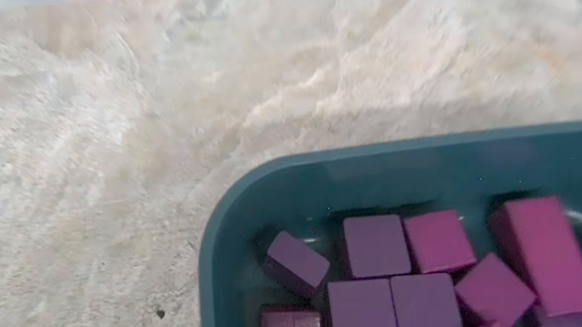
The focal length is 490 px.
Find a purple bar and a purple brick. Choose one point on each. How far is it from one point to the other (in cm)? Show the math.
Purple bar: pixel (379, 257), depth ~ 24.0 cm
Purple brick: pixel (529, 227), depth ~ 25.2 cm
Gap across the image ~ 8.1 cm
Depth gap = 25.2 - 24.0 = 1.2 cm
Distance = sqrt(gap across the image**2 + depth gap**2) = sqrt(8.1**2 + 1.2**2) = 8.2 cm
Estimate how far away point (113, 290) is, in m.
0.264
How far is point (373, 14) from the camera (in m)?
0.352
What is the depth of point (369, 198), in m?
0.256
